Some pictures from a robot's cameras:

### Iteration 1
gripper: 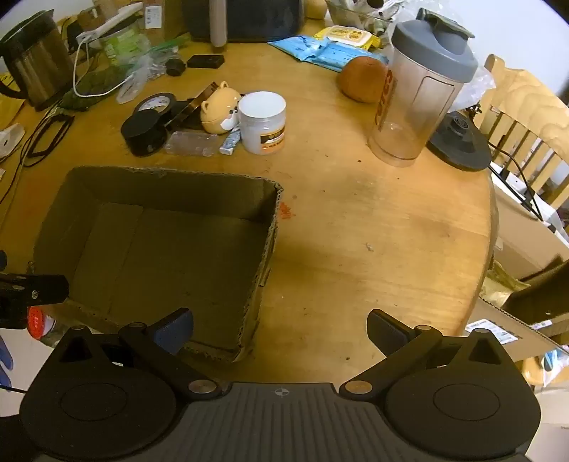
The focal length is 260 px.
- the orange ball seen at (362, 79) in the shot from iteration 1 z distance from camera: 322 mm
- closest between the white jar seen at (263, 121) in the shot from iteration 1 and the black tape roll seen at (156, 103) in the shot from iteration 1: the white jar

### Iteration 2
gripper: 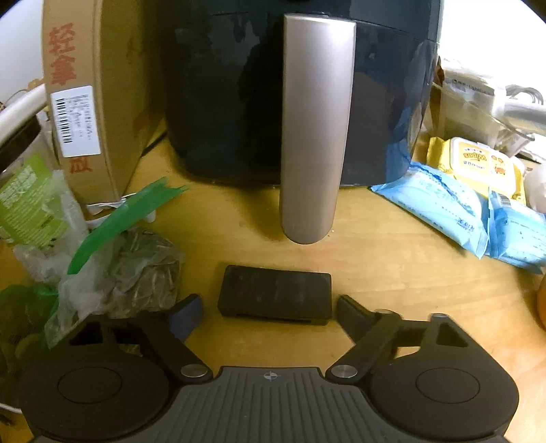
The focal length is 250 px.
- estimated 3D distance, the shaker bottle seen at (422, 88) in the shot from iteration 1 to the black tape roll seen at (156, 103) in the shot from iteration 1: 379 mm
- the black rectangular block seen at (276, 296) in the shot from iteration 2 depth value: 152 mm
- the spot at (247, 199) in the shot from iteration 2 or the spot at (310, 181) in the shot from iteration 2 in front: the spot at (310, 181) in the shot from iteration 2
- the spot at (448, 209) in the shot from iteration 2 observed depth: 196 mm
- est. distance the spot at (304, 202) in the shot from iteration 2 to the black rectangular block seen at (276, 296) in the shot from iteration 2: 59 mm
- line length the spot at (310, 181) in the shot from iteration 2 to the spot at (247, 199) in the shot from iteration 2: 105 mm
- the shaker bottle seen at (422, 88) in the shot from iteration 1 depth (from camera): 199 mm
